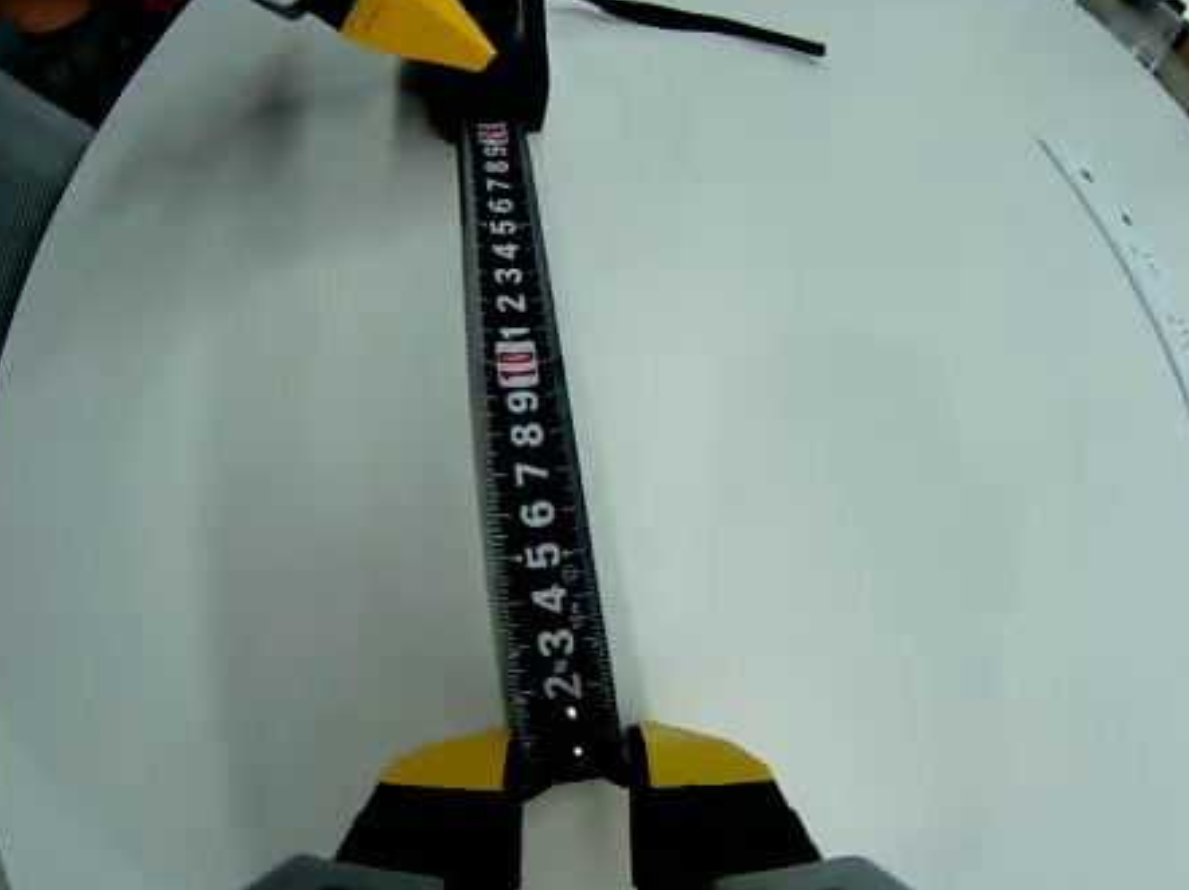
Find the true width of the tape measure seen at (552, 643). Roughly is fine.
Maybe 2 centimeters.
